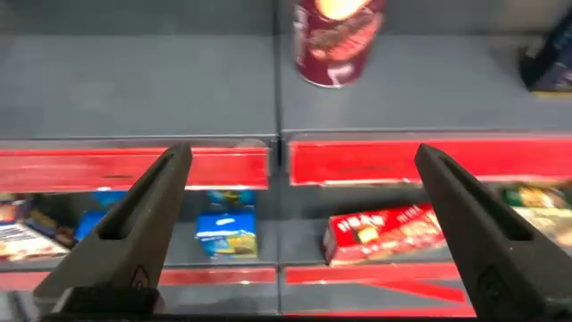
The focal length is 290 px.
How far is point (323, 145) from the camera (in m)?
0.24
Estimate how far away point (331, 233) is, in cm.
54.9
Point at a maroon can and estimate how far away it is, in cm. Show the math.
Location: (338, 40)
Endpoints: (293, 43), (372, 43)
Span in the image = 372 - 293 = 79 px
True span ≈ 6.8 cm
Distance = focal length * true span / span in the image = 290 * 6.8 / 79 = 25.0 cm
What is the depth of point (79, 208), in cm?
66.1
